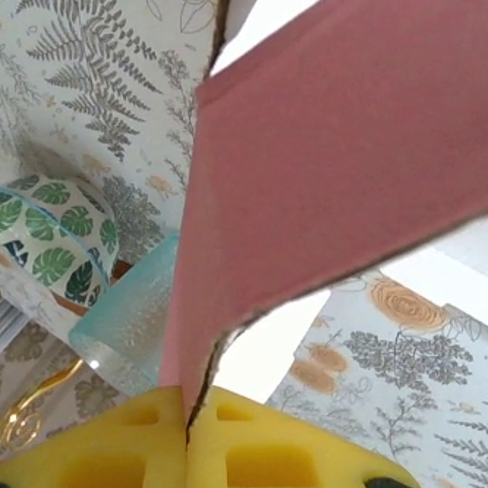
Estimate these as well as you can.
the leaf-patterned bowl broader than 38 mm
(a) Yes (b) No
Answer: (a)
